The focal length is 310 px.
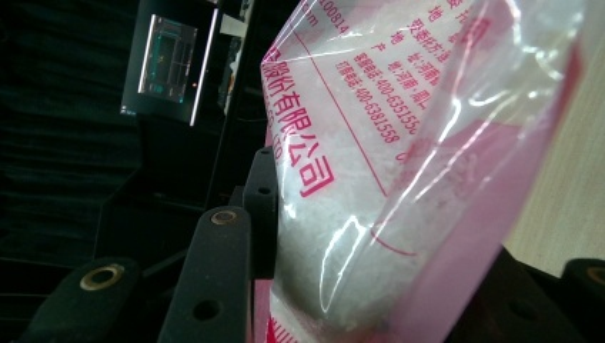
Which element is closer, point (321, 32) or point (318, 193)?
point (318, 193)

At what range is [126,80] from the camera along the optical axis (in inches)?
64.46

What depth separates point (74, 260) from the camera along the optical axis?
2.23 m

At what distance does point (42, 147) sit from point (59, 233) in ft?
2.00

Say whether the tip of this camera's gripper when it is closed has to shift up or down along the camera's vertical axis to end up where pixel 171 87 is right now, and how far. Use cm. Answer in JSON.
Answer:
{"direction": "up", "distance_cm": 45.5}

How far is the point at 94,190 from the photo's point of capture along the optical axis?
2.14 metres

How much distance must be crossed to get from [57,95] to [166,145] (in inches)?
31.44

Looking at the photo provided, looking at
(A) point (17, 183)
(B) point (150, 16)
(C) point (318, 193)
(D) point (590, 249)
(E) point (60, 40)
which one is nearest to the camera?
(C) point (318, 193)

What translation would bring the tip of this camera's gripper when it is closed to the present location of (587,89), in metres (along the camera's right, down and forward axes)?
(0.141, -0.046, 0.051)

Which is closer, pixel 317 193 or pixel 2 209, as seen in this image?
pixel 317 193

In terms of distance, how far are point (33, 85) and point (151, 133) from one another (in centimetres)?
84.5

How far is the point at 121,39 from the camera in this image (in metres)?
1.94

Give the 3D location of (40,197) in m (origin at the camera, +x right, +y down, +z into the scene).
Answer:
(-1.780, 0.177, 2.088)

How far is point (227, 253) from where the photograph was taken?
6.3 centimetres

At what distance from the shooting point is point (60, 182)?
6.847 feet

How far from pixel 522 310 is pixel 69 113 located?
2.52 metres

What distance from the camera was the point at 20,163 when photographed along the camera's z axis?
2017 mm

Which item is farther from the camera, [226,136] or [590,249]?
[226,136]

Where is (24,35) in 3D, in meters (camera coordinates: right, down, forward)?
(-1.666, -0.821, 1.851)

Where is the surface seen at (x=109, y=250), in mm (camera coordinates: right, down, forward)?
(-1007, 411, 1603)

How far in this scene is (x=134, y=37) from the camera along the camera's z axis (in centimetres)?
158.8

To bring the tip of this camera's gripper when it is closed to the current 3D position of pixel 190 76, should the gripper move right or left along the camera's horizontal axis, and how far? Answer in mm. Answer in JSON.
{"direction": "left", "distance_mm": 614}

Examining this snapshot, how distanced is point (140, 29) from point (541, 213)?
1.87 metres

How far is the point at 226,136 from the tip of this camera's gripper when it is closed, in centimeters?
114.9

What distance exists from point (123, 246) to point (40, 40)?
1380mm

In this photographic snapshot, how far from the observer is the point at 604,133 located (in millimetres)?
153

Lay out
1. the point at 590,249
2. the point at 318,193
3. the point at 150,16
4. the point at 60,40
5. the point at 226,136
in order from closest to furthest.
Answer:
the point at 318,193 < the point at 590,249 < the point at 226,136 < the point at 150,16 < the point at 60,40
